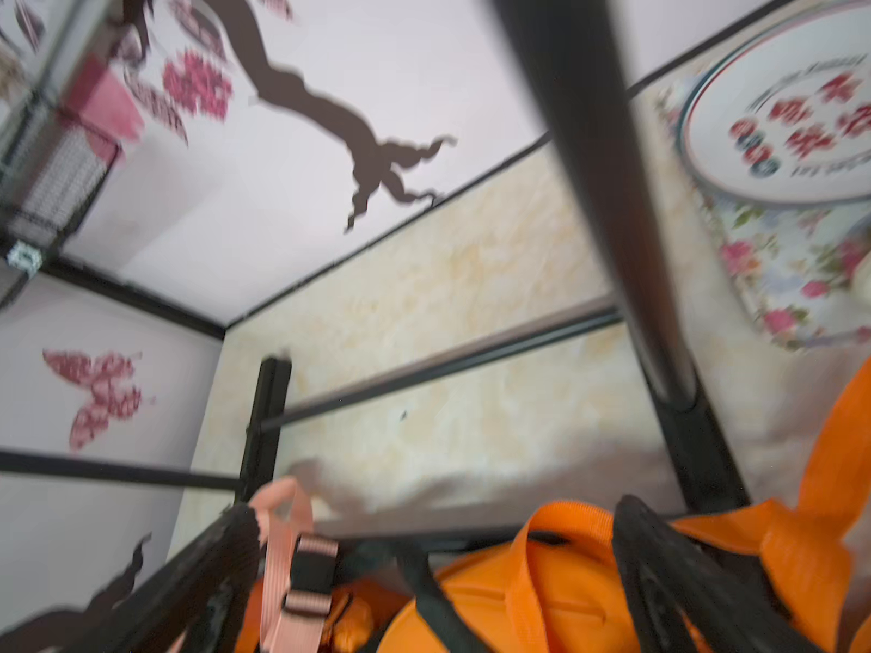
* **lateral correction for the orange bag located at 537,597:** Right.
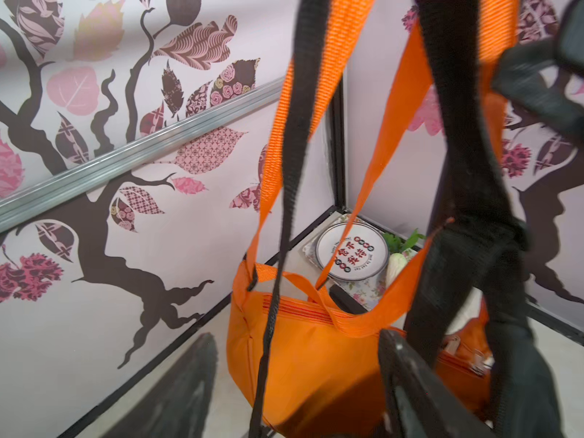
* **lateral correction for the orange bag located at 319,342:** Right.
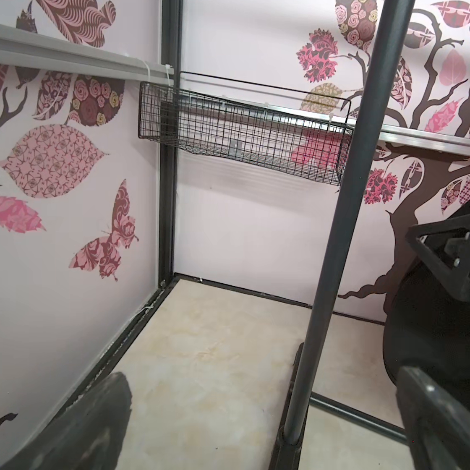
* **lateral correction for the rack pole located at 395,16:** Right.
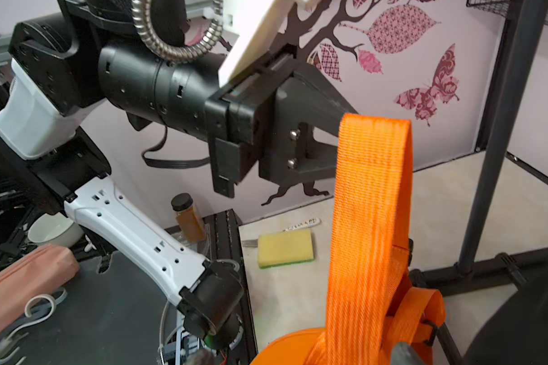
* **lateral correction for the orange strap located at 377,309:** Right.
